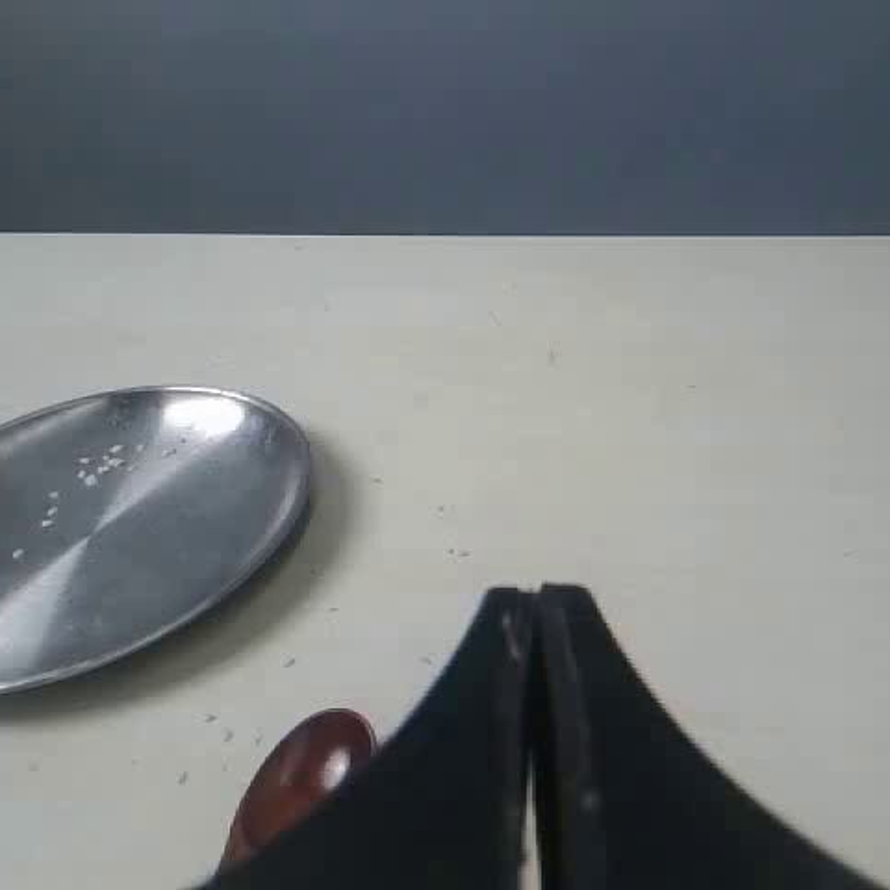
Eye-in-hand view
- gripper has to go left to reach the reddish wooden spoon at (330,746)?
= Yes.
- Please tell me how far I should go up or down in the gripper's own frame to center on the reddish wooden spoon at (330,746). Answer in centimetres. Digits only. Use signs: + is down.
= 13.4
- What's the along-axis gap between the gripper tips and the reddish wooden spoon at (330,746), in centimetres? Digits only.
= 13.9
